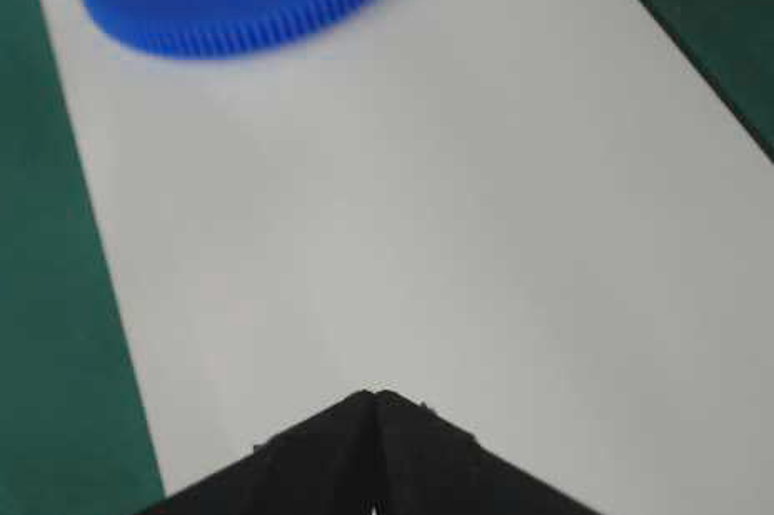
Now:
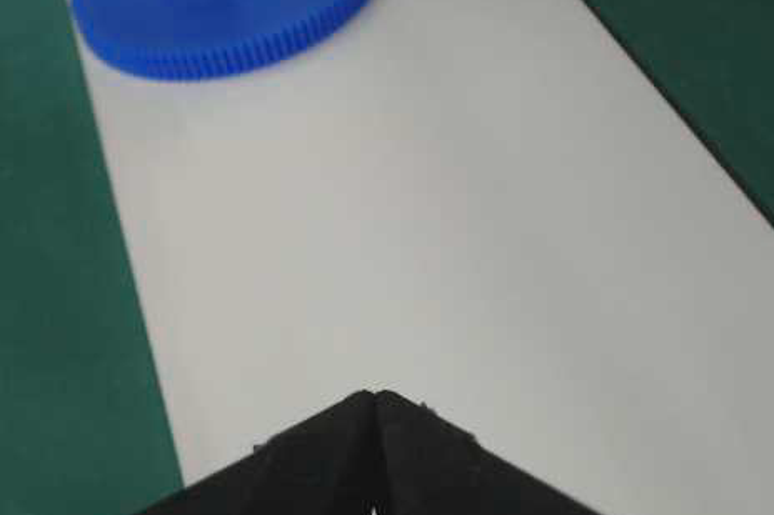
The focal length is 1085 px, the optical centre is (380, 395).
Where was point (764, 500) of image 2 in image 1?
[768, 463]
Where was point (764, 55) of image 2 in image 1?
out of view
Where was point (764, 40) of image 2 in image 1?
out of view
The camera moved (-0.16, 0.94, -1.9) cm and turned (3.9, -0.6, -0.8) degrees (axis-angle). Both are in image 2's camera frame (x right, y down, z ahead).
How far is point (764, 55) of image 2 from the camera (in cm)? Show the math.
Match in image 1: out of view, so can't triangulate
Estimated depth ≈ 43.1 cm
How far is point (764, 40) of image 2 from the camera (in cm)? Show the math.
Match in image 1: out of view, so can't triangulate
Estimated depth ≈ 43.7 cm
